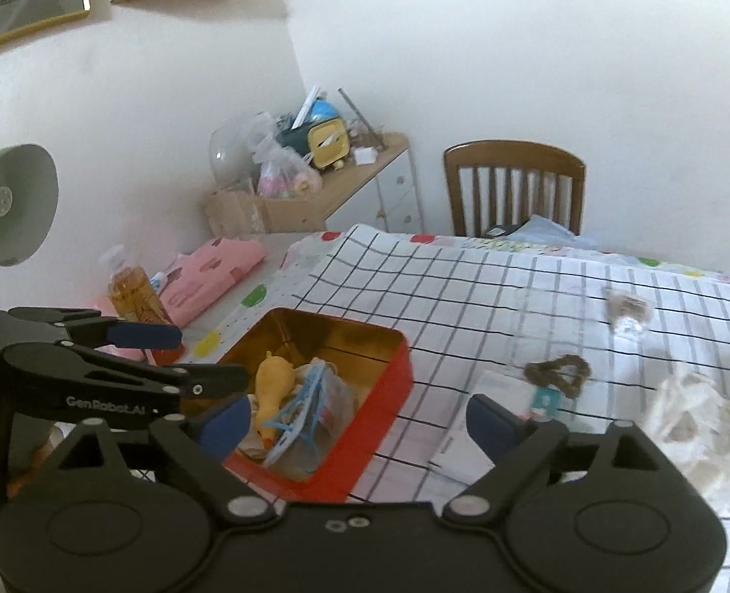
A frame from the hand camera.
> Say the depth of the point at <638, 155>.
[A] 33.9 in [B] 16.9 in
A
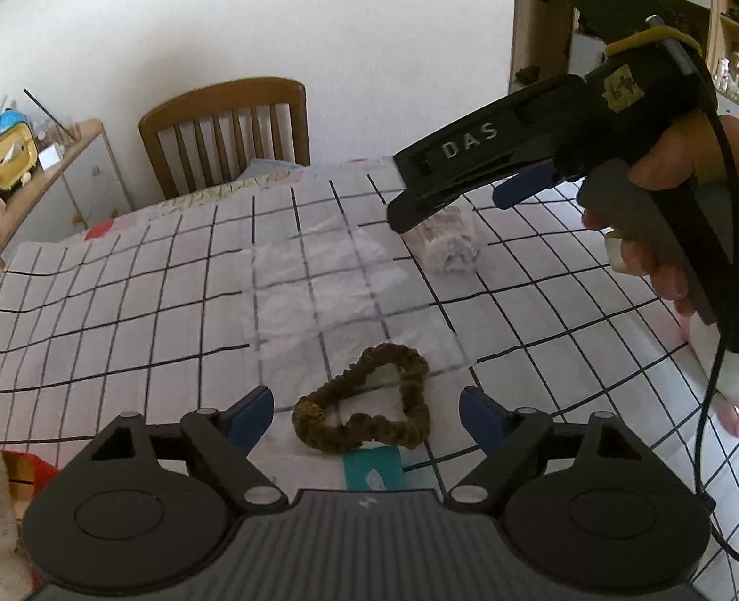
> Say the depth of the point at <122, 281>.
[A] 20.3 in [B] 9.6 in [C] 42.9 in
B
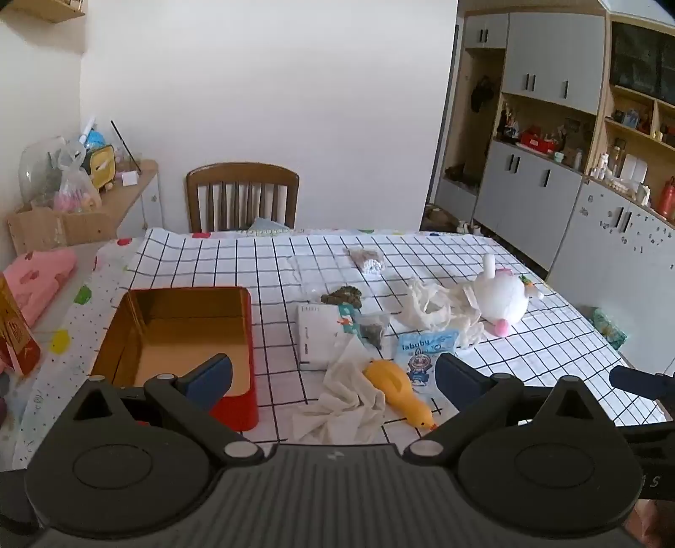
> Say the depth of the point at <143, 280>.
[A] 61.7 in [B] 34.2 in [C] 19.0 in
C
